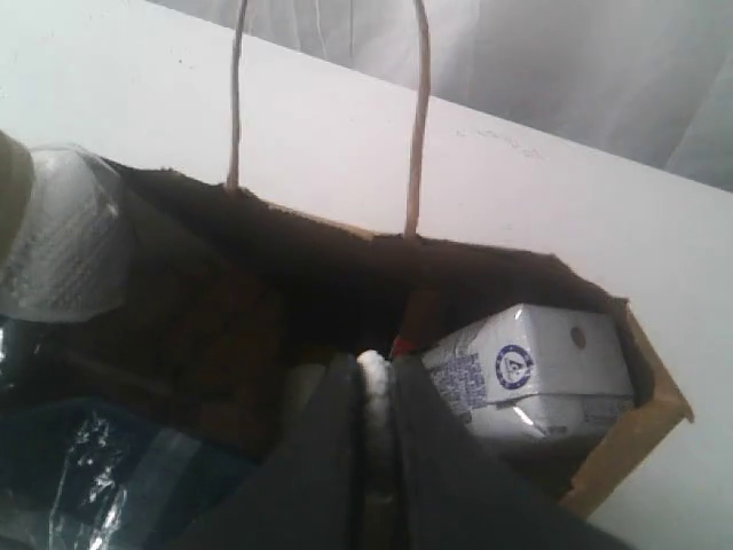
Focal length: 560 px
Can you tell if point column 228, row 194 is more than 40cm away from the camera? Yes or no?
No
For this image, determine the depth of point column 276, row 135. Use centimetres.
58.4cm
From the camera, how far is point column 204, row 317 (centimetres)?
25.1cm
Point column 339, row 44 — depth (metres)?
0.768m
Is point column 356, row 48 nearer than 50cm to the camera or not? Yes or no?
No
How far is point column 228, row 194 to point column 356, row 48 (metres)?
0.610m
